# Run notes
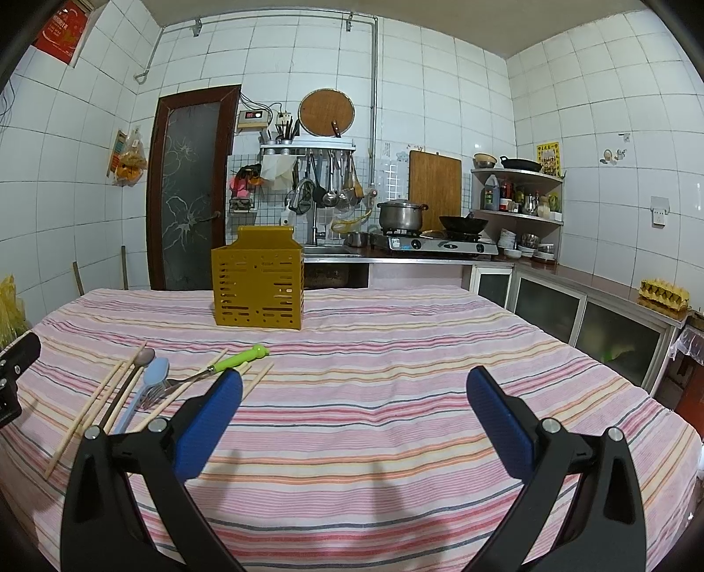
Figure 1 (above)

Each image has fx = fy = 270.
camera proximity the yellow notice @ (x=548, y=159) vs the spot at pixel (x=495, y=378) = The spot at pixel (x=495, y=378)
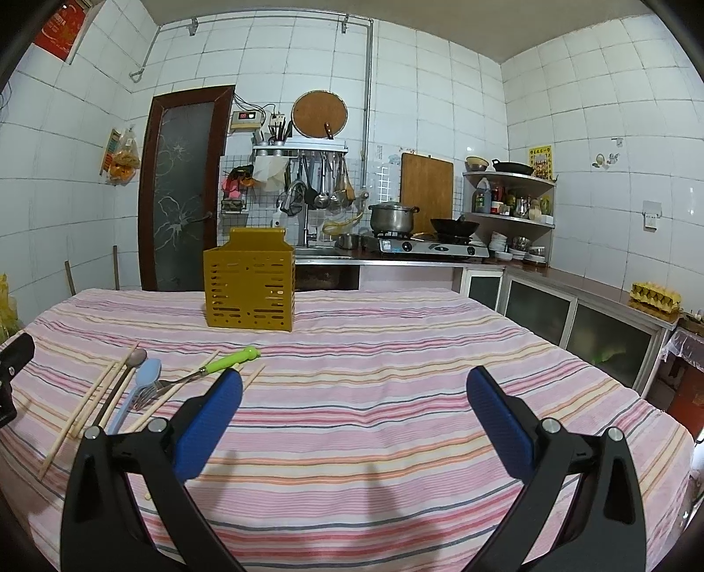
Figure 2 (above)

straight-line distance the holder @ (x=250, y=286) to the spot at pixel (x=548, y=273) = 1.6 meters
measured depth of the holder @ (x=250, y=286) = 0.4 meters
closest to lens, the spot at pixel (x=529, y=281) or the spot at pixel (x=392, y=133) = The spot at pixel (x=529, y=281)
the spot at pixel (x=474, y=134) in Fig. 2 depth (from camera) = 1.8 meters
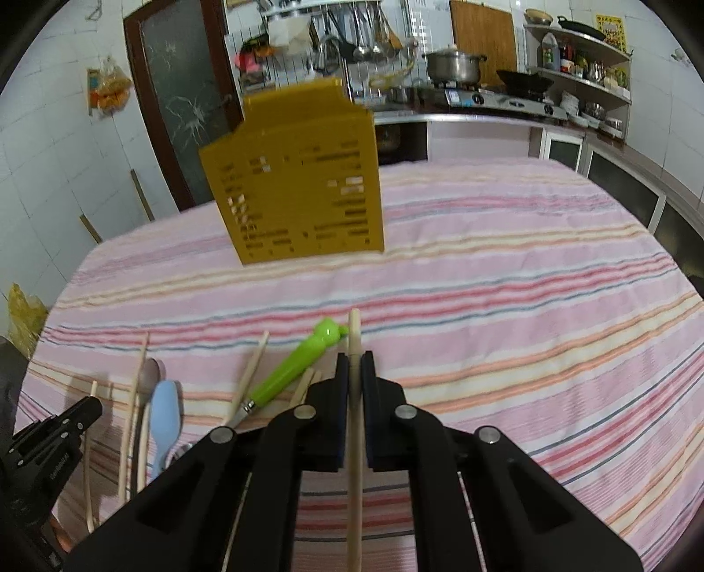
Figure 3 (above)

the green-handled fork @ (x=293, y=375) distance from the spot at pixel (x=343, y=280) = 0.1 meters
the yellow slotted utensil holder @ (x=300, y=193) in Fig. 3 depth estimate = 0.2 meters
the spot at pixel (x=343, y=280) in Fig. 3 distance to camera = 0.2 meters
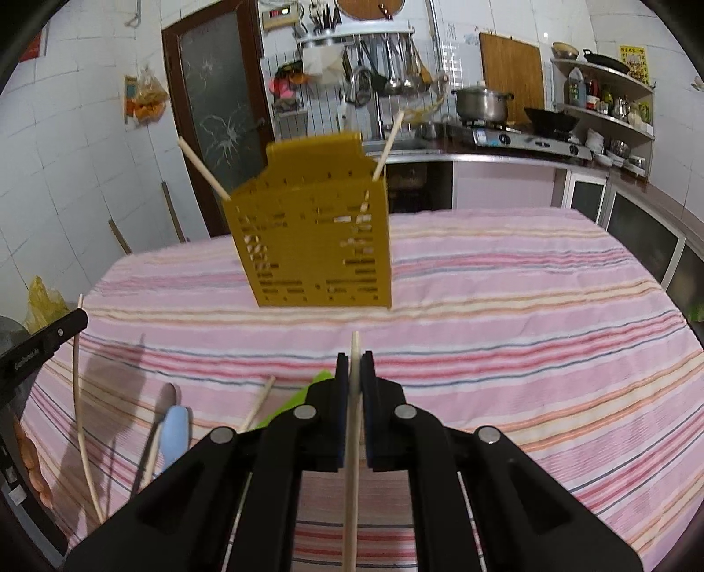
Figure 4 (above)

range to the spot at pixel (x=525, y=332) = 0.2 meters
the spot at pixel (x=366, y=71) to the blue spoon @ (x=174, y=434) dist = 1.4 meters
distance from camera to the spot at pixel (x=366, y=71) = 1.0 meters
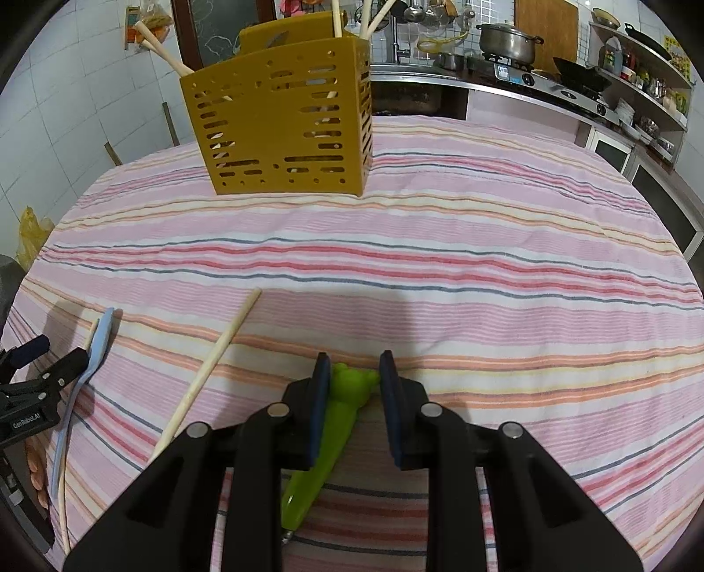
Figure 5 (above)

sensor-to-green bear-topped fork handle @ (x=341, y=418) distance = 0.1 meters
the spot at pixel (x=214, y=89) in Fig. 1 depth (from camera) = 1.3 meters
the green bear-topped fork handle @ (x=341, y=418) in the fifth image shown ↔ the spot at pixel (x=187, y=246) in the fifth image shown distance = 0.2 meters
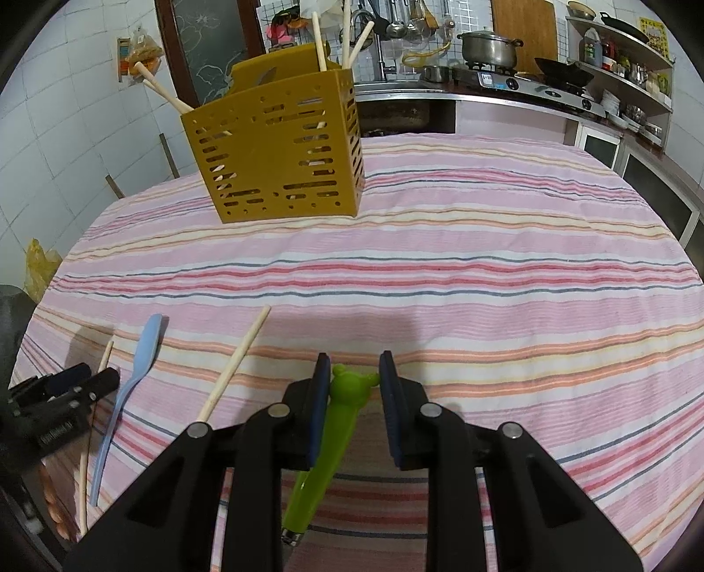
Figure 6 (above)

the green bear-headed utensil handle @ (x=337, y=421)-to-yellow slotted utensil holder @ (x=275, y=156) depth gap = 0.1 meters
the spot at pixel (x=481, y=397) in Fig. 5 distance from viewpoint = 0.1 meters
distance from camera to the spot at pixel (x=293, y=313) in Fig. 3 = 0.2 meters
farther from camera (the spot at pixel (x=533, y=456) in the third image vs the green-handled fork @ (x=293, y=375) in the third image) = The green-handled fork @ (x=293, y=375) in the third image
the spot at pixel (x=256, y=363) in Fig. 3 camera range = 0.2 meters
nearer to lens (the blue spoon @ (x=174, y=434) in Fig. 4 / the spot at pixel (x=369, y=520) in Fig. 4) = The spot at pixel (x=369, y=520) in Fig. 4
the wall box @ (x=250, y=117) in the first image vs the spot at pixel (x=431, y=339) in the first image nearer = The spot at pixel (x=431, y=339) in the first image
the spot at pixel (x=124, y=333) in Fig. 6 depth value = 0.2 meters
